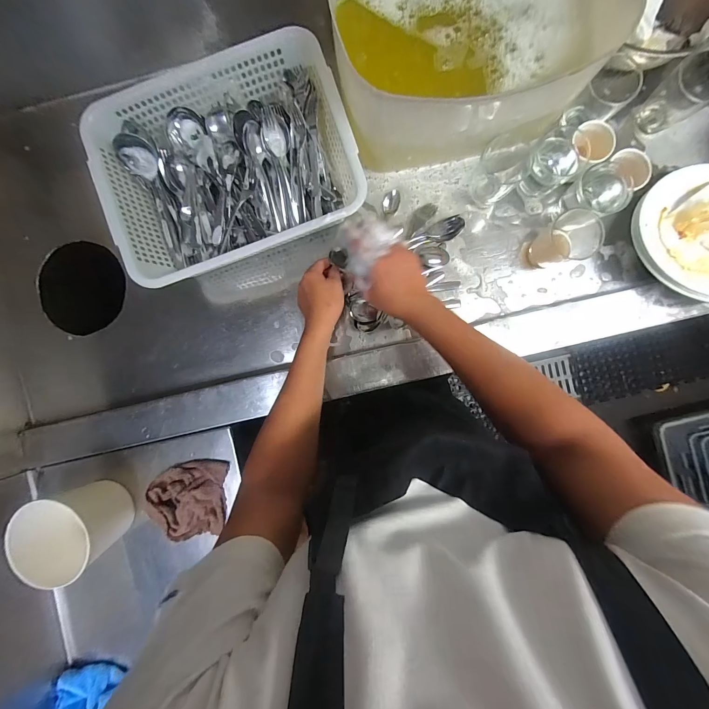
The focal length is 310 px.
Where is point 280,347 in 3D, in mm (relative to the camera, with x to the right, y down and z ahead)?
(-136, -13, 578)

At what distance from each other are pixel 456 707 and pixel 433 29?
748 mm

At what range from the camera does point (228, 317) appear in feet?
1.915

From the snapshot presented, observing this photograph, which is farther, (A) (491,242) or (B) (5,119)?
(B) (5,119)

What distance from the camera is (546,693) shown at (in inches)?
5.76

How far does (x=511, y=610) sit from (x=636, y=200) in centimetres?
67.1

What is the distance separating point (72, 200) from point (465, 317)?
3.171 feet

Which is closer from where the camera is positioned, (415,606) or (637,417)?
(415,606)

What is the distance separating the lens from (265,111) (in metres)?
0.503

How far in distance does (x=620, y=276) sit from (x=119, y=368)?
95.0cm

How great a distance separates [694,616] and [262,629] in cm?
23.9

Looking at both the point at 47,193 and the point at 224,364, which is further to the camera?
the point at 47,193

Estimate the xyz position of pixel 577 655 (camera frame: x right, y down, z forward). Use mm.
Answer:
(111, 150, 157)

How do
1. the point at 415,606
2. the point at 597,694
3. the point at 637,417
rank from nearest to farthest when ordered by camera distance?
the point at 597,694, the point at 415,606, the point at 637,417

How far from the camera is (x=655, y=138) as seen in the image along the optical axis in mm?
558

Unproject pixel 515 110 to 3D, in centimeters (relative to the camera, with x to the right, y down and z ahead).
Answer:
(25.5, -38.5, 49.6)

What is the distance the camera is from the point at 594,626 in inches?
6.57

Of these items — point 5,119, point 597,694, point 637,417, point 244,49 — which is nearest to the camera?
point 597,694

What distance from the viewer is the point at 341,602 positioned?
19.8 centimetres

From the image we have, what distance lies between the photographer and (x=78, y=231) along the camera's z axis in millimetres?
786

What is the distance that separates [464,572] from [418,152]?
614 millimetres

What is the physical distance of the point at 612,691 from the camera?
14.4cm

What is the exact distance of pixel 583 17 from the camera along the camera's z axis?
1.494 ft
